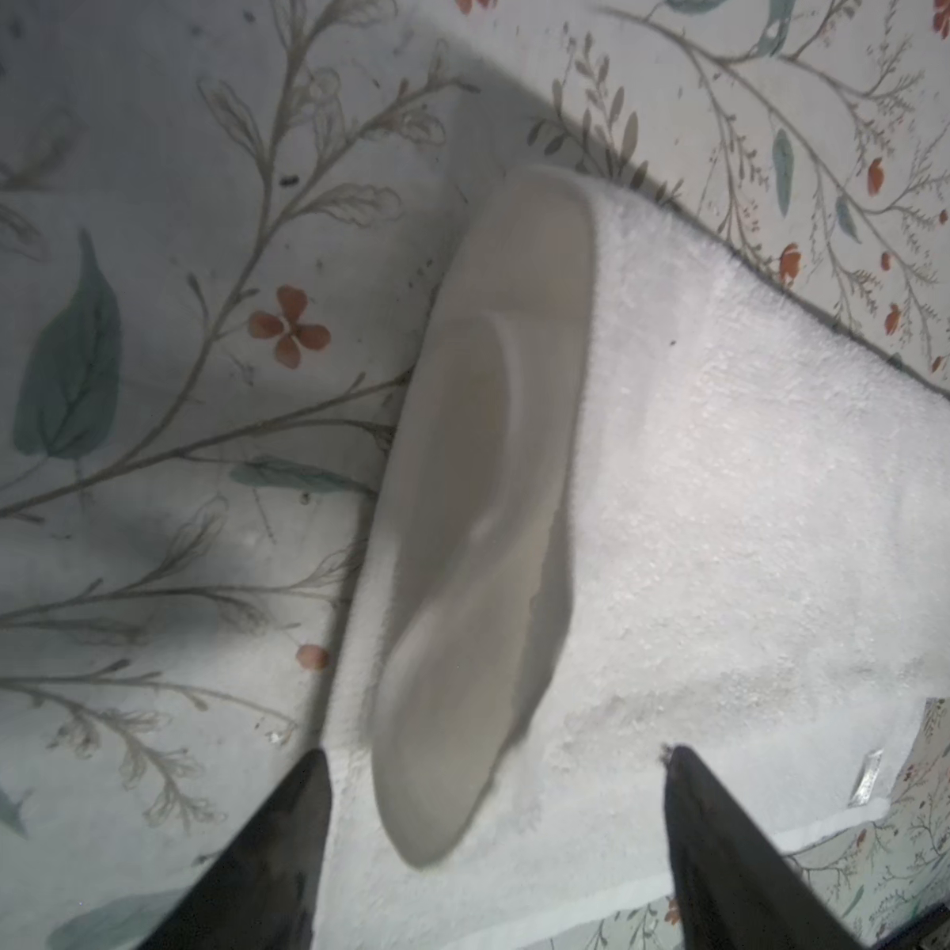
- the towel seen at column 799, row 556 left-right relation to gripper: right
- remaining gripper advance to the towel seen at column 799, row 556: 8.9 cm
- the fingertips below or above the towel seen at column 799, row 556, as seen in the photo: below
